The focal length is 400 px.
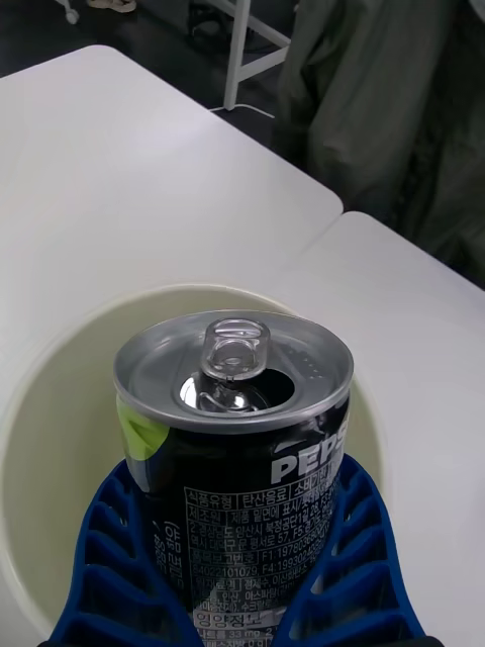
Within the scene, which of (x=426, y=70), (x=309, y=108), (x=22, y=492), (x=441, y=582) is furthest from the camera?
(x=309, y=108)

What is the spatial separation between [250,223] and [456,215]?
1.068 feet

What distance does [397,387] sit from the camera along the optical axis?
50.0cm

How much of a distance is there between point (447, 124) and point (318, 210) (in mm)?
213

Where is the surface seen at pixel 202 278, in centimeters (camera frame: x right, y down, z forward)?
(-5.3, -6.4, 54.1)

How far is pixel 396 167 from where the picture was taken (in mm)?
630

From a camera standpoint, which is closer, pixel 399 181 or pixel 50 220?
pixel 50 220

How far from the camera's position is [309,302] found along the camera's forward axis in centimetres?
54.5

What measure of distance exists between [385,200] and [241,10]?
1496 millimetres

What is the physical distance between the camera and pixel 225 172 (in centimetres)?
65.3

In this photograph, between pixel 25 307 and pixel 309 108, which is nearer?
pixel 25 307

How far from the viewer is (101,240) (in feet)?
1.804

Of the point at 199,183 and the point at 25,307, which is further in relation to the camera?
the point at 199,183

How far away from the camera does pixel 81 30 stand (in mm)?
2136

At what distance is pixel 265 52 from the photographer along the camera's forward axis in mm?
2217

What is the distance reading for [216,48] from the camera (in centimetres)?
220.6

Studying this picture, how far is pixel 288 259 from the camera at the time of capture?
57.8cm

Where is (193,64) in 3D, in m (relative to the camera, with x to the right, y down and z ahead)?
(-0.254, -1.389, 2.092)

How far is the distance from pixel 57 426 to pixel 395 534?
0.361m

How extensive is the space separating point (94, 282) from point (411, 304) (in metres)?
0.439

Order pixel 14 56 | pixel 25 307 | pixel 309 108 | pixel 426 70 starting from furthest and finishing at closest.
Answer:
pixel 14 56
pixel 309 108
pixel 426 70
pixel 25 307

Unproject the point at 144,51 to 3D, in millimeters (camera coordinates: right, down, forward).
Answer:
(-516, -1472, 2109)

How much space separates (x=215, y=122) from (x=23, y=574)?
725mm
